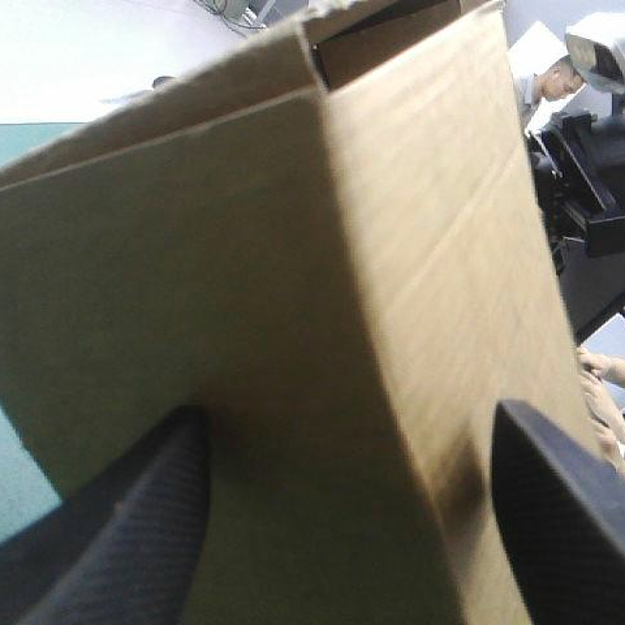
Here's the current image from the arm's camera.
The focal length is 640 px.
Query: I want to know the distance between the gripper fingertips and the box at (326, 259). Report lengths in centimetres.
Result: It measures 4.4 cm.
